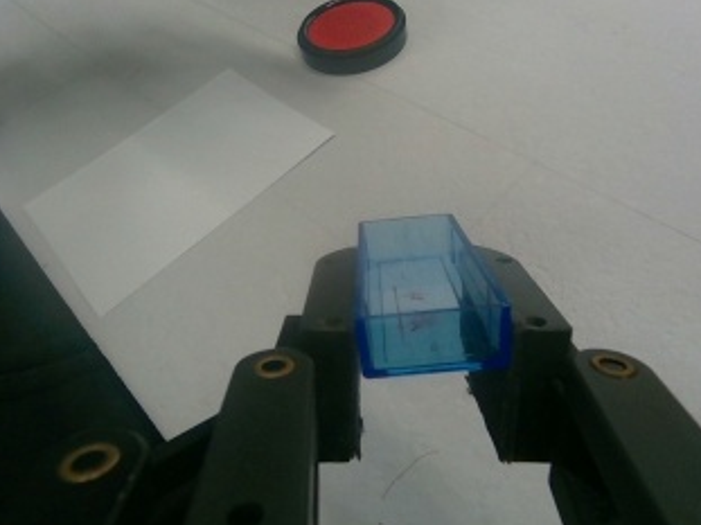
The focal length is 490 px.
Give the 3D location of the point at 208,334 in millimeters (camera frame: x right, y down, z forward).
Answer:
(-61, 31, 213)

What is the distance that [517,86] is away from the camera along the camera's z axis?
0.864 feet

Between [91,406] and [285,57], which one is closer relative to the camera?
[91,406]

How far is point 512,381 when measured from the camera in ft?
0.248

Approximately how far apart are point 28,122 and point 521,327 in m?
0.365

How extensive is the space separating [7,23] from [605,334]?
50.3 cm

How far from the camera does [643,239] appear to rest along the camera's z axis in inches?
7.78

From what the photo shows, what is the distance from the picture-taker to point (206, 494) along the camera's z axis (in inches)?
1.95

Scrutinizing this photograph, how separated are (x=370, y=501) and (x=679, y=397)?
0.111 m

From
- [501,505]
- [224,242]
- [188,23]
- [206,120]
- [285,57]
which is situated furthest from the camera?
[188,23]

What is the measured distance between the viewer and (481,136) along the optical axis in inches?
9.75

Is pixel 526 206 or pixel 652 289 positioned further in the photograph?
pixel 526 206

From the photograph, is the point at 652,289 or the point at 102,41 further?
the point at 102,41

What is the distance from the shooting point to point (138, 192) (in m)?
0.272

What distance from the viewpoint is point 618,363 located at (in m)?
0.071

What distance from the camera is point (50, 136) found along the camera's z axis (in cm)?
31.6

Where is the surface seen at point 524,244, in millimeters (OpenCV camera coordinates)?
(75, -8, 208)

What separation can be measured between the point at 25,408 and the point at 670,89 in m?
0.337

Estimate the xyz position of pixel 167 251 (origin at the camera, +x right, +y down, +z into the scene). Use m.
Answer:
(-0.089, -0.006, 0.244)

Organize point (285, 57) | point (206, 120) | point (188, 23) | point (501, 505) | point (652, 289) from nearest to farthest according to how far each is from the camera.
point (501, 505) < point (652, 289) < point (206, 120) < point (285, 57) < point (188, 23)

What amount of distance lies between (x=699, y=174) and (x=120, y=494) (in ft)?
0.811

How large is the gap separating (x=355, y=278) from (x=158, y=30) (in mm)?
356

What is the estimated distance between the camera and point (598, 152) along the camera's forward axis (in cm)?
22.8
